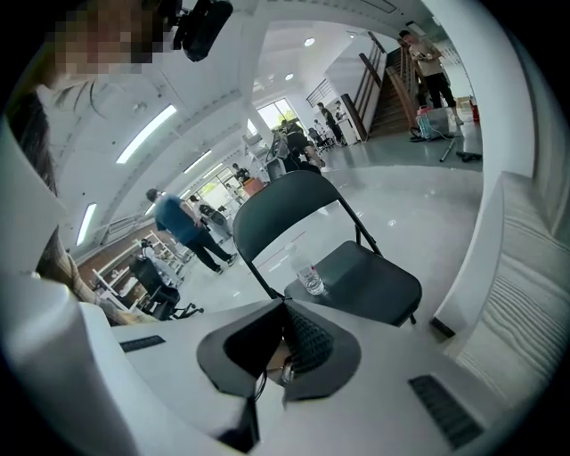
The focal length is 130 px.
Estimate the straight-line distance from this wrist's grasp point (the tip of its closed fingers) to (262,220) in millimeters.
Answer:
402

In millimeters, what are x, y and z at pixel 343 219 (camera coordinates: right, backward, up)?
(679, -1492, 149)

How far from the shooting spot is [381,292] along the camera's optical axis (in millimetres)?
337

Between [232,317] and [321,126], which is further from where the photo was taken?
[321,126]

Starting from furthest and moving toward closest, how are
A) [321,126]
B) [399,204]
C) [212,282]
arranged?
[321,126] > [212,282] > [399,204]

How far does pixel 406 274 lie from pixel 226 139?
469.7 cm

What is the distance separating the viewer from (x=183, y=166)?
10.511 ft

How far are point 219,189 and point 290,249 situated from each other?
429.4 centimetres

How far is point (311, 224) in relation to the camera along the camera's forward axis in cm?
176.7

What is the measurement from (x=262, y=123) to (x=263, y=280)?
3703mm

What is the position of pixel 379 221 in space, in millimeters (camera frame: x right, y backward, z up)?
(916, -1144, 107)

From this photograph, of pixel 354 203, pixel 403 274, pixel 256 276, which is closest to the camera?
pixel 403 274

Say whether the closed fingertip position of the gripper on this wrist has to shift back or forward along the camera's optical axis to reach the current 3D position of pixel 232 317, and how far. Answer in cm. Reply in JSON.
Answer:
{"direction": "back", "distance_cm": 3.4}

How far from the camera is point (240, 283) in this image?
1.680 metres

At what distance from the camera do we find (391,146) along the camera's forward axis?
177.1 centimetres

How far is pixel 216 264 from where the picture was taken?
227.6 cm

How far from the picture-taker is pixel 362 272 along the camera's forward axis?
0.430 m

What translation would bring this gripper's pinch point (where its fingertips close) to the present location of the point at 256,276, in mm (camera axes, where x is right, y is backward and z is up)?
(-97, -374, -111)

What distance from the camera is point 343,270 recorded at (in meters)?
0.487

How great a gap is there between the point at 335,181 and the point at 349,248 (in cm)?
221.3

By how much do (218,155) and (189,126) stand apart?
4.718ft

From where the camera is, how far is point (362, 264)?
45.3 centimetres

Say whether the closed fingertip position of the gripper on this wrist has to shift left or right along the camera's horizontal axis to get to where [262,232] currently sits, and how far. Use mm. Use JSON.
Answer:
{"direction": "left", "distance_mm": 76}

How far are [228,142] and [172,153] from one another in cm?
163.4

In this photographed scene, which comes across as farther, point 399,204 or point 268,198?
point 399,204

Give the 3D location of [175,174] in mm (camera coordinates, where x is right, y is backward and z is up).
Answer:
(-3288, -3214, 1756)
